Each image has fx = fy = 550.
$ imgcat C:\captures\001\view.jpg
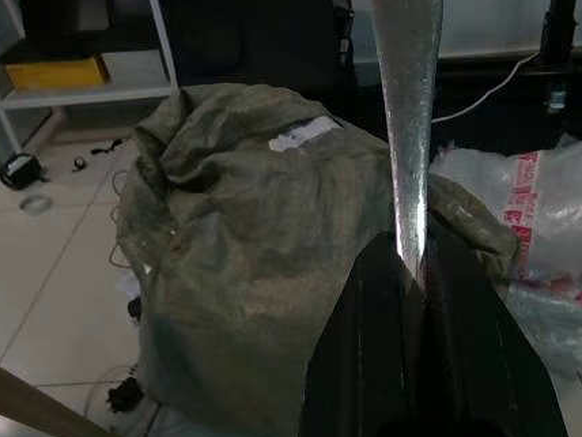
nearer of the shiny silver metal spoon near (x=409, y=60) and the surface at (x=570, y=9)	The shiny silver metal spoon near (x=409, y=60).
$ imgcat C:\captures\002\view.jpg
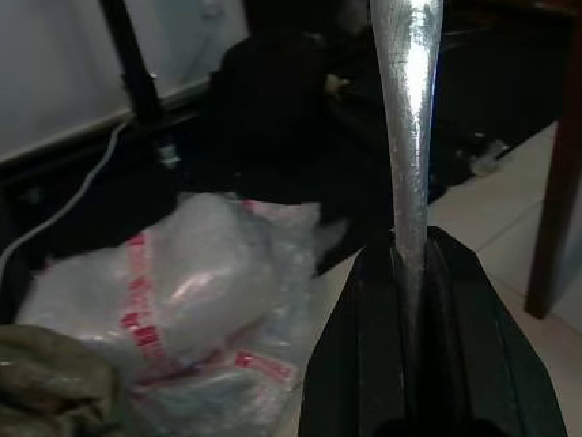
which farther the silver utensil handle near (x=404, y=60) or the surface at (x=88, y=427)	The surface at (x=88, y=427).
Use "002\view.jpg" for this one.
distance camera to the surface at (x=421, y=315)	85 millimeters.
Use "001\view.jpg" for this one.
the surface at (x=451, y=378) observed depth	70 millimeters.
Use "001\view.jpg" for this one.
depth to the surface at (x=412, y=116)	100 millimeters.
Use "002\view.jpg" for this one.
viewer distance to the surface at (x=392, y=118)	96 millimeters.
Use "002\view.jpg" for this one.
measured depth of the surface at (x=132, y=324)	889 millimeters.
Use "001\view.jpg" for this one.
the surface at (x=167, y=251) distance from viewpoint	764 millimeters.
